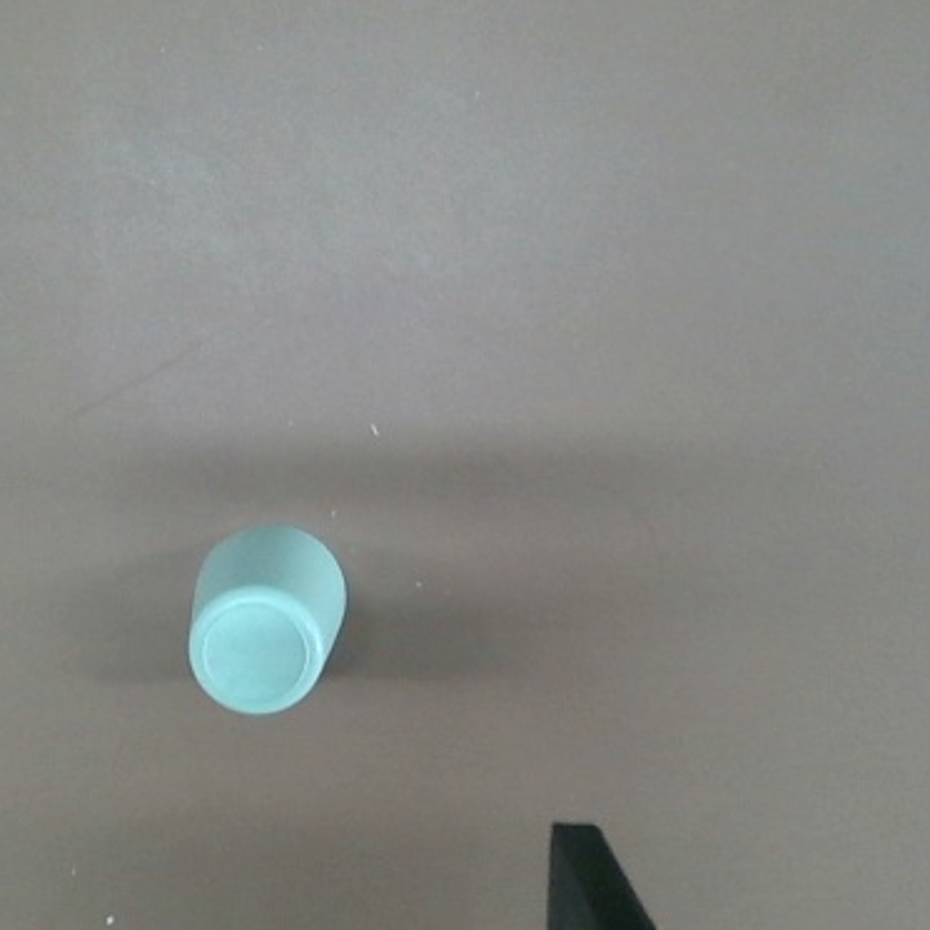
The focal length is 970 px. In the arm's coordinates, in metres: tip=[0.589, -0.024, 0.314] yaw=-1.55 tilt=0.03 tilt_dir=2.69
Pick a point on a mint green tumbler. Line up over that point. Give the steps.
Mint green tumbler: pixel (270, 584)
Going straight down, the gripper lands at: (321, 523)
Offset right in the image ≈ -0.020 m
Offset up in the image ≈ -0.014 m
Image right, in the arm's axes = (cos(yaw), sin(yaw)) = (cos(-1.55), sin(-1.55)) = (0.021, -1.000)
Image up, in the arm's axes = (-sin(yaw), cos(yaw)) = (1.000, 0.021)
Move = offset right * image right + offset up * image up = -0.020 * (0.021, -1.000) + (-0.014) * (1.000, 0.021) = (-0.014, 0.020) m
New position = tip + move = (0.589, -0.024) + (-0.014, 0.020) = (0.575, -0.004) m
Length of the move = sqrt((-0.014)^2 + 0.020^2) = 0.024 m
Lined up before moving (within 0.02 m)? 0.024 >= 0.02, so no
